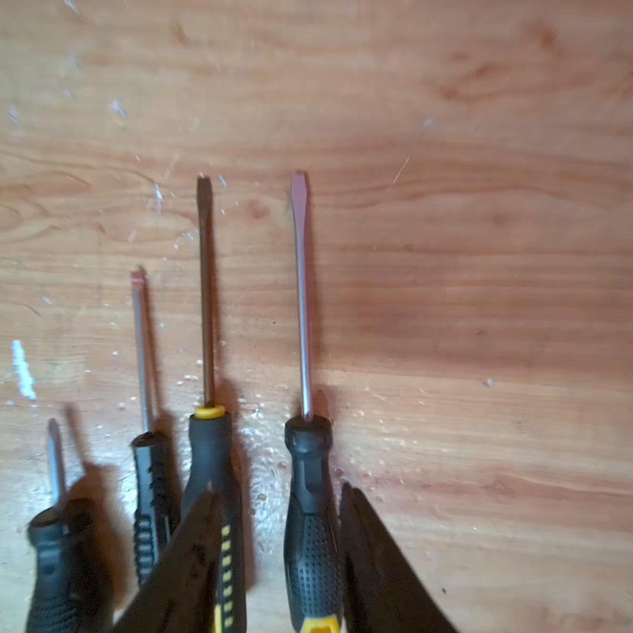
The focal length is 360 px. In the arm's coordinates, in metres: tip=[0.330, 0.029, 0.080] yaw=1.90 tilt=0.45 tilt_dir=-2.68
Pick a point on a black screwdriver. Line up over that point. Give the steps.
Black screwdriver: pixel (309, 536)
Where the gripper would land: (290, 440)
Gap right in the picture ≈ 0.007 m
Gap up in the picture ≈ -0.034 m
Picture right, in the arm's axes = (cos(yaw), sin(yaw)) = (cos(1.90), sin(1.90)) = (-0.323, 0.946)
Picture up, in the arm's axes = (-sin(yaw), cos(yaw)) = (-0.946, -0.323)
Move = gap right × picture right + gap up × picture up = 0.007 × (-0.323, 0.946) + (-0.034) × (-0.946, -0.323) = (0.030, 0.018) m
Target = tip + move = (0.330, 0.029) + (0.030, 0.018) = (0.360, 0.047) m
Distance to move = √(0.030² + 0.018²) = 0.035 m
Already lined up (within 0.02 m)? 0.035 ≥ 0.02, so no
